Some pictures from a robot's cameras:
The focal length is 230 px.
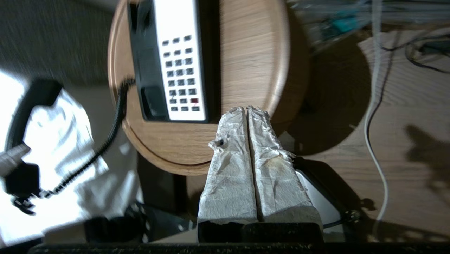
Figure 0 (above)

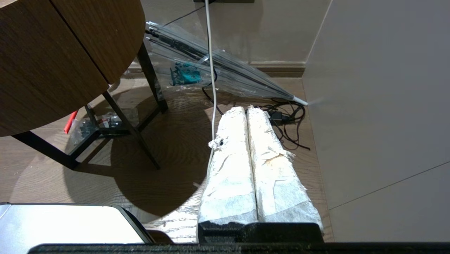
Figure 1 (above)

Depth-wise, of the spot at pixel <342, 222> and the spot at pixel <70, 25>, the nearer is the spot at pixel <70, 25>.
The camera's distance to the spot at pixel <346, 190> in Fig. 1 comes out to 55.6 centimetres.
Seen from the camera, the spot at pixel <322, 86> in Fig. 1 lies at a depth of 68.5 centimetres.
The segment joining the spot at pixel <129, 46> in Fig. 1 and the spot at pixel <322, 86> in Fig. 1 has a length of 55.2 centimetres.
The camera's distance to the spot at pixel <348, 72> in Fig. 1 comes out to 53.2 centimetres.
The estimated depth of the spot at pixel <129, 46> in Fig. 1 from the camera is 35.8 centimetres.
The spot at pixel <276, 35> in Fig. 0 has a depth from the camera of 30.2 centimetres.
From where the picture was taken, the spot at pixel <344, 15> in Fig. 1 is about 54.9 centimetres away.
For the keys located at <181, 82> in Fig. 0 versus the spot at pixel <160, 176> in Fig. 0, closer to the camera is the keys located at <181, 82> in Fig. 0.
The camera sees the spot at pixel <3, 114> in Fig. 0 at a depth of 55.9 centimetres.
